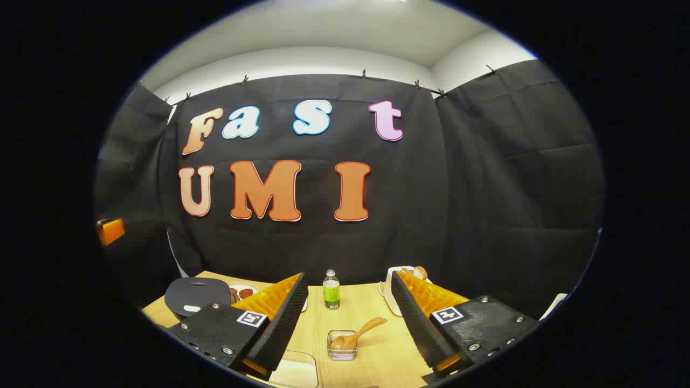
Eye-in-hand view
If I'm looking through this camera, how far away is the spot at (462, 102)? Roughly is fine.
70 centimetres
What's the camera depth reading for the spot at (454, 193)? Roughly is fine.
82 centimetres
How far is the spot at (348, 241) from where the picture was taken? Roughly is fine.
82 centimetres
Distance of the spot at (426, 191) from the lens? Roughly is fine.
85 centimetres
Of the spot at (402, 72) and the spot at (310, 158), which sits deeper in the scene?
The spot at (402, 72)
